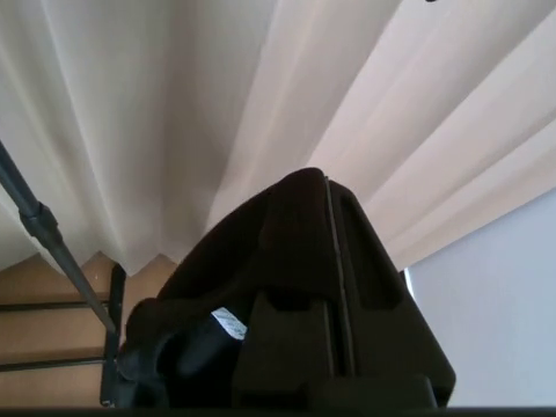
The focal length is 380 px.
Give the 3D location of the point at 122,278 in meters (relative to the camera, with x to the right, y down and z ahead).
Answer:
(-0.480, 0.218, 1.179)

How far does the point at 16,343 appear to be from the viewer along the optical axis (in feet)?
3.434

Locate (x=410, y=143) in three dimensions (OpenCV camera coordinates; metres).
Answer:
(0.247, -0.121, 0.688)

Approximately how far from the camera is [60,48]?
1.396 feet

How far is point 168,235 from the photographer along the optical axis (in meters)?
1.103

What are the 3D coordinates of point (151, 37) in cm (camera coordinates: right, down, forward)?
(-17.4, -23.5, 52.3)

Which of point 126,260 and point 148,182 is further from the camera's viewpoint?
point 126,260

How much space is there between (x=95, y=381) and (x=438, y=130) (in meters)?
1.081

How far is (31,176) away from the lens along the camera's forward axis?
733 millimetres

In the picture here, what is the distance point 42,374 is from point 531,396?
1257mm

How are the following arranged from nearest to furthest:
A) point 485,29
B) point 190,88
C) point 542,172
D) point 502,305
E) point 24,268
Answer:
point 485,29 → point 190,88 → point 542,172 → point 502,305 → point 24,268

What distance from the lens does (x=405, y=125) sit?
0.650 m

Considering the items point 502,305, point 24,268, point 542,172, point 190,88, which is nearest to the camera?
point 190,88

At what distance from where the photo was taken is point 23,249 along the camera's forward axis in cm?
107.5

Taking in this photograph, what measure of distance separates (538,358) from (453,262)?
0.319 metres

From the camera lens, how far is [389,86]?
56.9cm

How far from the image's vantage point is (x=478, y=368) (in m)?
1.018

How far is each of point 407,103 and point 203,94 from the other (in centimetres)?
32.5

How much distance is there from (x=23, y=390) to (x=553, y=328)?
1319mm

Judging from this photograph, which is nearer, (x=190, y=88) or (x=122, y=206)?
(x=190, y=88)

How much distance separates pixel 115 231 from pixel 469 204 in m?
0.831

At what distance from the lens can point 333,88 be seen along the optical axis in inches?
22.53

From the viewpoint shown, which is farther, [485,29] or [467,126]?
[467,126]
